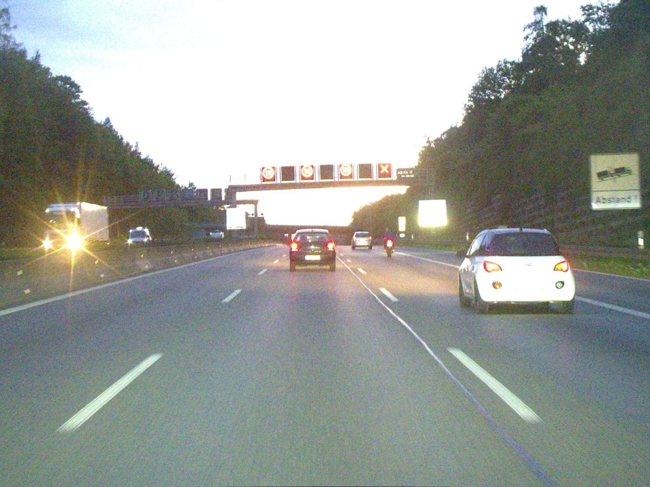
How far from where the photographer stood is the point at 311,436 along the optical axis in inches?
390

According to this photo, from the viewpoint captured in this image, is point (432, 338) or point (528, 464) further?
point (432, 338)

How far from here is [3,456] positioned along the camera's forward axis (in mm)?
9167

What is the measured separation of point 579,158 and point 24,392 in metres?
69.4

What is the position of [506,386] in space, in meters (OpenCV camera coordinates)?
(1.68, 1.32, 12.92)

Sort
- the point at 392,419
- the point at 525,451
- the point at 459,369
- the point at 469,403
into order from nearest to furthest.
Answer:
the point at 525,451
the point at 392,419
the point at 469,403
the point at 459,369

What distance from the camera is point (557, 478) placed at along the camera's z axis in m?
8.27

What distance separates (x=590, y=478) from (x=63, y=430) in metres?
4.02

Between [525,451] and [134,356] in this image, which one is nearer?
[525,451]

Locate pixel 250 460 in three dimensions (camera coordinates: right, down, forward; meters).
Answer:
(-0.47, 1.38, 8.88)

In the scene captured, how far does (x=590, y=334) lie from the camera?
19084 mm

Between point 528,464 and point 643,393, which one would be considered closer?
point 528,464

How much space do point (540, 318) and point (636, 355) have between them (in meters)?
6.35

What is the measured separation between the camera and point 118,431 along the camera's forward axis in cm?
1023

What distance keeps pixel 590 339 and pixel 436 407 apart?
23.3 ft

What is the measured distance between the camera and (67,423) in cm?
1067

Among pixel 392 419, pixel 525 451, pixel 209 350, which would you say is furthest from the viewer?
pixel 209 350

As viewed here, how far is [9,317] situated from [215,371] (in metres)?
9.63

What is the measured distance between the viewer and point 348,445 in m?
9.55

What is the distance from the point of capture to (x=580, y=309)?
24.8m

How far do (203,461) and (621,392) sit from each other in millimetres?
5031

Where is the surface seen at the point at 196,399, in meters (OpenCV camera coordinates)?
(-1.11, 1.35, 12.10)

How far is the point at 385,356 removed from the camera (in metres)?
15.9
